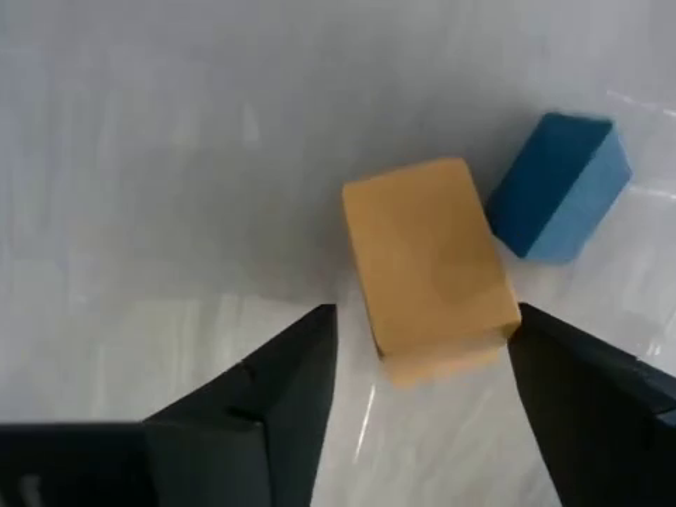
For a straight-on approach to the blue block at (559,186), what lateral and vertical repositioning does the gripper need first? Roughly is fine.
25 mm right, 35 mm up
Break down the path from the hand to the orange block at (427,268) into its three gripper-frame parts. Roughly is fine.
3 mm left, 22 mm up, 15 mm back
